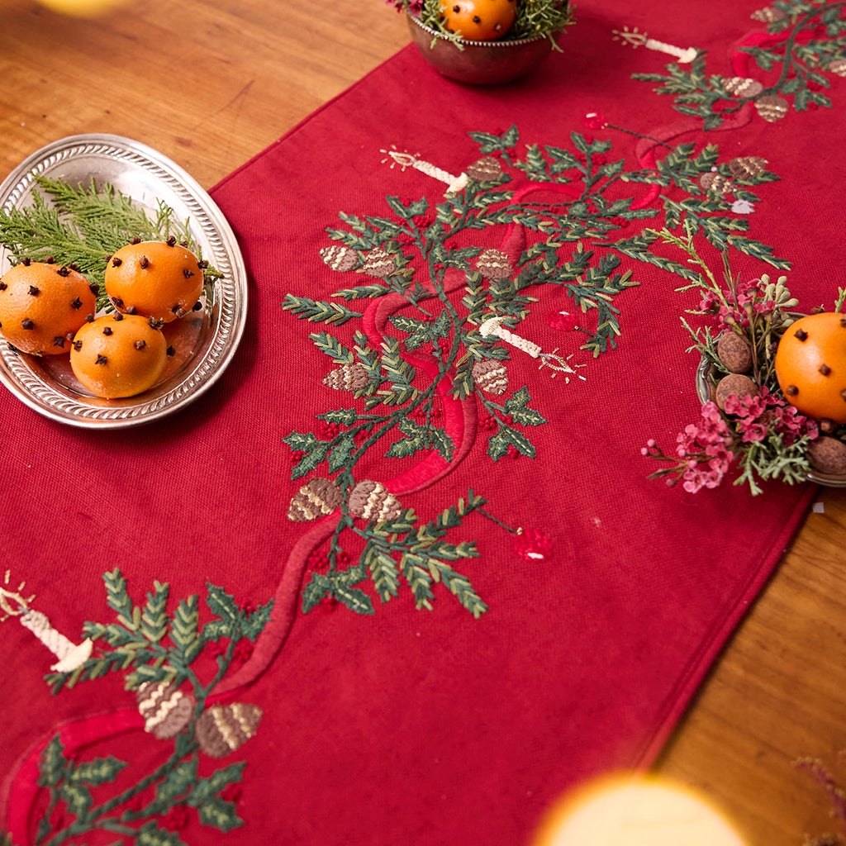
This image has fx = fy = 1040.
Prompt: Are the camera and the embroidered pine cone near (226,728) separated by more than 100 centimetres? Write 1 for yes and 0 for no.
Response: 0

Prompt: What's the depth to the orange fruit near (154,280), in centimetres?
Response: 69.4

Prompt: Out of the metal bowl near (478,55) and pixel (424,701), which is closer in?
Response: pixel (424,701)

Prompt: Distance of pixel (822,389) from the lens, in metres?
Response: 0.644

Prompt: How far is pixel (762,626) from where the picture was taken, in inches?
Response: 25.8

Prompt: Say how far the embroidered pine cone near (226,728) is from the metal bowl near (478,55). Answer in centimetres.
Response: 58.5

